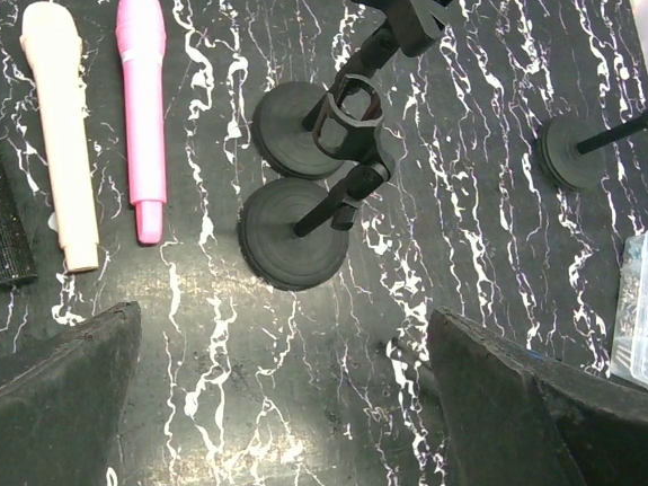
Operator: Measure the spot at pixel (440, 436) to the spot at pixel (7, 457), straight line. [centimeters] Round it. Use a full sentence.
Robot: The direct distance between the spot at pixel (440, 436) and the spot at pixel (7, 457) works out to 51 centimeters.
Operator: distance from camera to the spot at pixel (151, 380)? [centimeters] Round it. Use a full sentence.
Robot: The depth of the spot at pixel (151, 380) is 42 centimeters.
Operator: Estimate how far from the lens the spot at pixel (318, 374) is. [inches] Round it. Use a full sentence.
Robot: The depth of the spot at pixel (318, 374) is 19 inches.
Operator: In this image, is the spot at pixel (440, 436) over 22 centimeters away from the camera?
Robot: Yes
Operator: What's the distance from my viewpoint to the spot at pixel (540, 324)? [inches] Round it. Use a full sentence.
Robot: The camera sees the spot at pixel (540, 324) at a depth of 24 inches.
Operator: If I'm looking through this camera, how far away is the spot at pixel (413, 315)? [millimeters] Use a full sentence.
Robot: From where the picture was taken, the spot at pixel (413, 315) is about 542 millimeters away.
